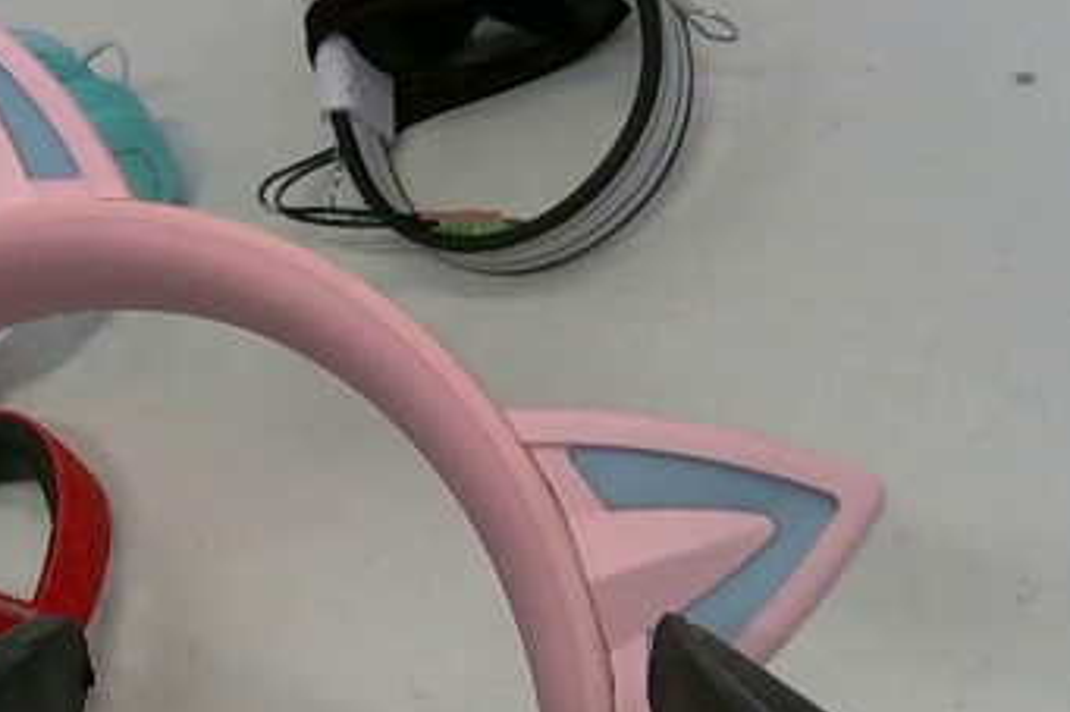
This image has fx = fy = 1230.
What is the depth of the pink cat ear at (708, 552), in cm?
15.8
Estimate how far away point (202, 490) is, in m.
0.521
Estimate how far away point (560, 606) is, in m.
0.158
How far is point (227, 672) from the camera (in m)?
0.479
